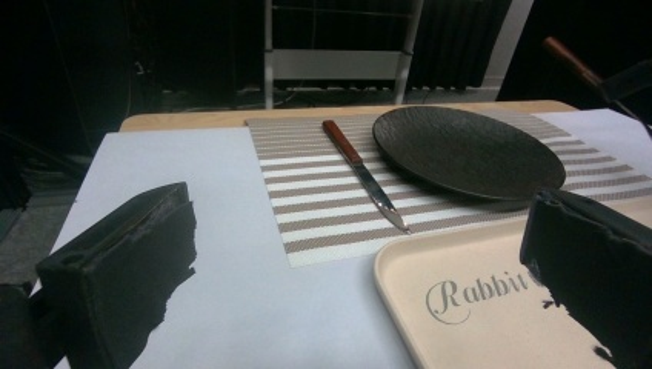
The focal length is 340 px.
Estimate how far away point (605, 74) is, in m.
1.11
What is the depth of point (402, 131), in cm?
40.7
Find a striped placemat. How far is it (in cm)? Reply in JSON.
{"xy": [308, 200], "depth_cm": 30.4}
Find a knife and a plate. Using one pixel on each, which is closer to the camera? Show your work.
Knife: pixel (362, 174), depth ≈ 34.0 cm
Plate: pixel (469, 151), depth ≈ 39.4 cm
Compare the depths: 34.0 < 39.4
Answer: knife
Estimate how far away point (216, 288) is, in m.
0.22
